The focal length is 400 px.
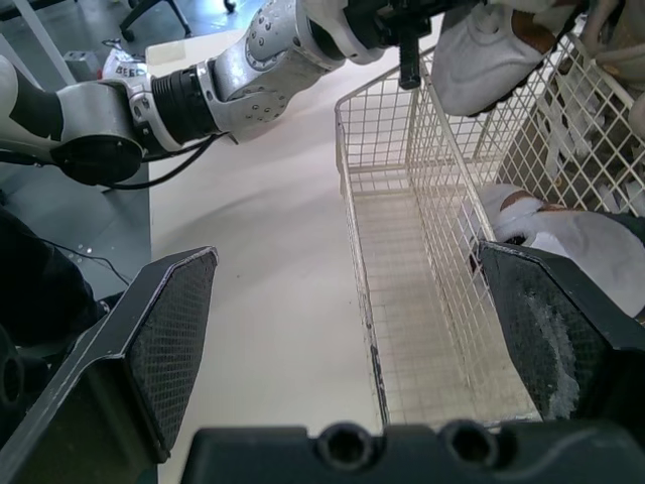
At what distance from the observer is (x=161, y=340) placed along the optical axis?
0.07 meters

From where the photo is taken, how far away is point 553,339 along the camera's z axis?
72mm

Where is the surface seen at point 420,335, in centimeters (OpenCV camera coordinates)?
(7.9, 7.5, 32.2)

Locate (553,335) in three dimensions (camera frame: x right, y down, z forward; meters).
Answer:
(0.042, 0.017, 0.072)

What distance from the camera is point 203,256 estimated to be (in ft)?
0.32

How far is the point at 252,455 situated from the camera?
0.151 feet

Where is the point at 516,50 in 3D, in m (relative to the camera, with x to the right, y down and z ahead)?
(0.109, -0.108, 0.220)

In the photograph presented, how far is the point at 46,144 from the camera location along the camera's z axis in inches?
11.82

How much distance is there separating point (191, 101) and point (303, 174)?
5.79 inches

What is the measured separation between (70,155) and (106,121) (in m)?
0.04

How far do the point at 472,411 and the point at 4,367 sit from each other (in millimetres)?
326

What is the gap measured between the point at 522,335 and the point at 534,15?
20.3cm

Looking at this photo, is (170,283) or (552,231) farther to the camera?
(552,231)

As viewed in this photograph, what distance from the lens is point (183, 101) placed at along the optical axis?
1.039ft

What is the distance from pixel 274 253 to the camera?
37.5 centimetres

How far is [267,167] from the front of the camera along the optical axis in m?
0.44

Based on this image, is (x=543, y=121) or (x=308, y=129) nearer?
(x=543, y=121)

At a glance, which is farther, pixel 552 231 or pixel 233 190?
pixel 233 190

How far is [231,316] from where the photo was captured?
0.34 meters

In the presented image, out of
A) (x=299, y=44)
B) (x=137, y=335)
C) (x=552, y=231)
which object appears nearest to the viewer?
(x=137, y=335)

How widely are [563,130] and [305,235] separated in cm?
22.8

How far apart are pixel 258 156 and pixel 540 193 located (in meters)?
0.29

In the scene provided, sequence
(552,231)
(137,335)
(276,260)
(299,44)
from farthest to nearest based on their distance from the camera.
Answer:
(276,260)
(299,44)
(552,231)
(137,335)
